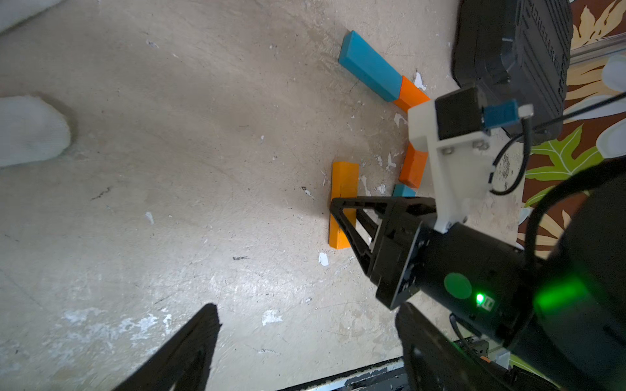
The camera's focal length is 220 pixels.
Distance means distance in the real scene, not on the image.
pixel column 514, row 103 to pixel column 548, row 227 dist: 747 millimeters
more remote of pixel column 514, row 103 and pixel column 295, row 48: Pixel column 295, row 48
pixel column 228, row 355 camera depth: 192 millimeters
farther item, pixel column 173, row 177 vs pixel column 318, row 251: Pixel column 318, row 251
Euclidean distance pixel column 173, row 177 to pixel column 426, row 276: 194 millimeters
